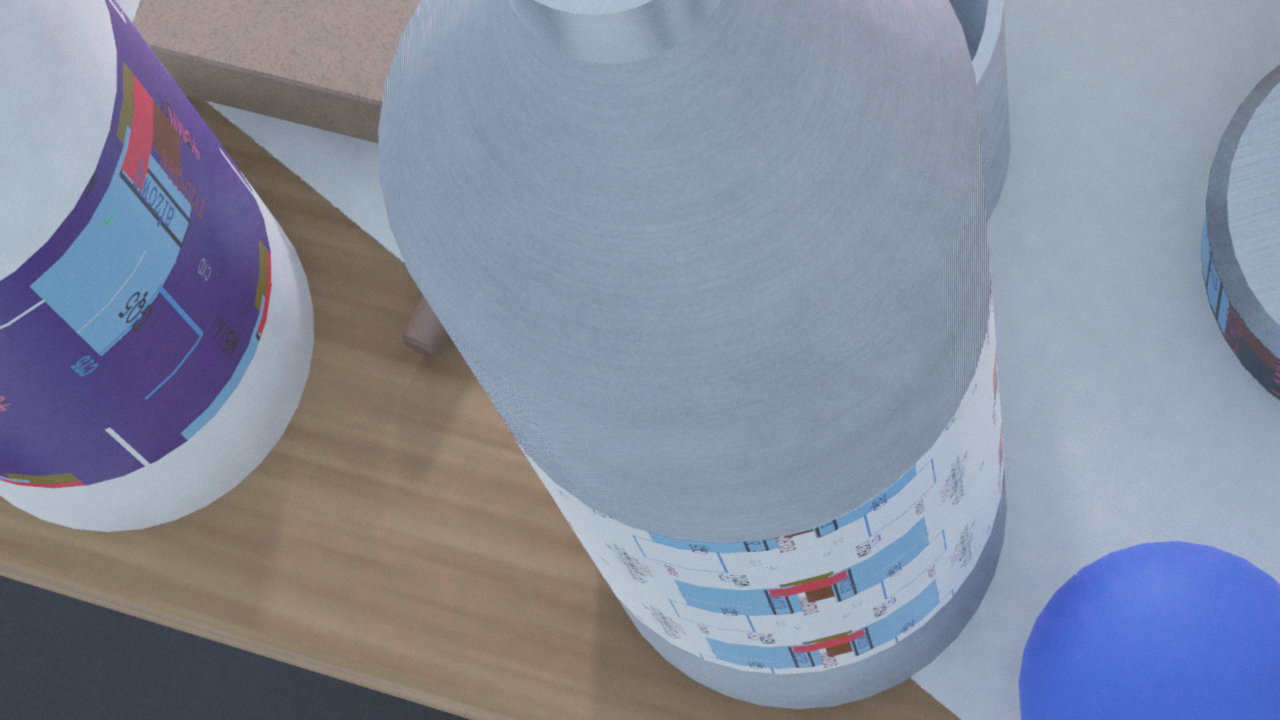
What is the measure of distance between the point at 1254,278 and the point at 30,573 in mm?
276

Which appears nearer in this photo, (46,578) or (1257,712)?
(1257,712)

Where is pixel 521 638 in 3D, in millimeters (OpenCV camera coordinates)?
(-26, 60, 681)

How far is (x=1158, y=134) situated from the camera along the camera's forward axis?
2.273 feet

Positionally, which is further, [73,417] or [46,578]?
[46,578]

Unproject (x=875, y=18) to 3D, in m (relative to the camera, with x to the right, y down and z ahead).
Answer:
(0.032, -0.047, 0.433)

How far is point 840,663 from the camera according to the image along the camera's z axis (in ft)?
2.053

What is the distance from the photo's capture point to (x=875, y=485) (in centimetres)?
51.3

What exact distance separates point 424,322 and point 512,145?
27.5 centimetres

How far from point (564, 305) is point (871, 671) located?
22.7 centimetres

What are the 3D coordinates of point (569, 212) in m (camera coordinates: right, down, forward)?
(-0.009, -0.020, 0.421)

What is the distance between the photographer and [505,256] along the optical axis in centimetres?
43.4

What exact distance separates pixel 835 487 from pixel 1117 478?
0.609 feet

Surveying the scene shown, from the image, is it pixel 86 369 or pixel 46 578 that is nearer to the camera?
pixel 86 369

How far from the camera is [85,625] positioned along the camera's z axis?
4.822 feet

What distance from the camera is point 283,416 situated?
69.7 cm

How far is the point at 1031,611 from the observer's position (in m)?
0.667

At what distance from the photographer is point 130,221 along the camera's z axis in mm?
578

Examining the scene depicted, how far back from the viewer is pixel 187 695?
145.4 cm

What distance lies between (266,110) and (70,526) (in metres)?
0.104

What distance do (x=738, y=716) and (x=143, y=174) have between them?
18.2cm
